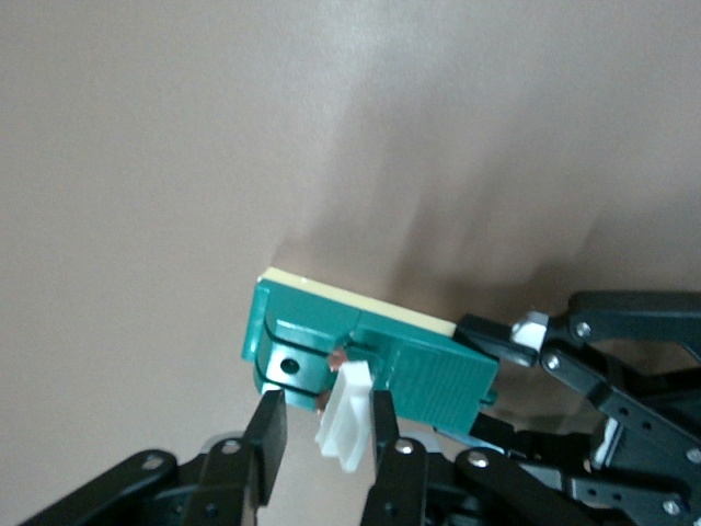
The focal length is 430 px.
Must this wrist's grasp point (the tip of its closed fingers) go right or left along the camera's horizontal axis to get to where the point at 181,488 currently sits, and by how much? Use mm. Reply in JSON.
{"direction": "left", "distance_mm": 33}

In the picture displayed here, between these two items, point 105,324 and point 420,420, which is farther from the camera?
point 105,324

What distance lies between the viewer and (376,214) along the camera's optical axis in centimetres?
20.2

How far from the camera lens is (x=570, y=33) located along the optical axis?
16.8 cm

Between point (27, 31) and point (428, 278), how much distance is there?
0.741 ft

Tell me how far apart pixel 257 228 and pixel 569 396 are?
0.594 ft

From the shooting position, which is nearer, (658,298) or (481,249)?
(658,298)

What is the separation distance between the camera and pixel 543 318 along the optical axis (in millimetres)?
184

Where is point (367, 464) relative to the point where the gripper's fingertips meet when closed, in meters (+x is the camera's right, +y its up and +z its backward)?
(0.019, -0.058, -0.085)

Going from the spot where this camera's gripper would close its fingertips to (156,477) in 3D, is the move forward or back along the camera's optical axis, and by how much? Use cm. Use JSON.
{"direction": "back", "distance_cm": 5.9}

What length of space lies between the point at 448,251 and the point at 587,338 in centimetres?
6.9

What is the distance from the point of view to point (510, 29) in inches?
6.73

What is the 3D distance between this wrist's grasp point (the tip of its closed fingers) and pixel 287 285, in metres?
0.07

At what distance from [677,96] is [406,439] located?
172 millimetres

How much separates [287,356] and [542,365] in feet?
0.35

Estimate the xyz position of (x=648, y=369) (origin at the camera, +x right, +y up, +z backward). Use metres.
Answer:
(0.146, -0.052, -0.207)

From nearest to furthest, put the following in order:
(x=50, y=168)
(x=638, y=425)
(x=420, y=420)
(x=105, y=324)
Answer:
(x=638, y=425) < (x=420, y=420) < (x=50, y=168) < (x=105, y=324)

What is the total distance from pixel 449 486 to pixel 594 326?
0.10 metres

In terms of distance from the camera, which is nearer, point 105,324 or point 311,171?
point 311,171

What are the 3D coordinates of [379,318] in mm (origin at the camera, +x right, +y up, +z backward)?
(12, -25, -195)

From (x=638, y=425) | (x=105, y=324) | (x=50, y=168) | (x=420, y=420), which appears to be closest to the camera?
(x=638, y=425)

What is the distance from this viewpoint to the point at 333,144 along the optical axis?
195 mm

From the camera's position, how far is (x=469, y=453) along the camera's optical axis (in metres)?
0.11

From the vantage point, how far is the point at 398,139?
190mm

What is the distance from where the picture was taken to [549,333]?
0.18 metres

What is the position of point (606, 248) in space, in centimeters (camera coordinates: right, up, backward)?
(11.5, 0.8, -19.2)

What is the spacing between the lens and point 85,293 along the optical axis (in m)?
0.24
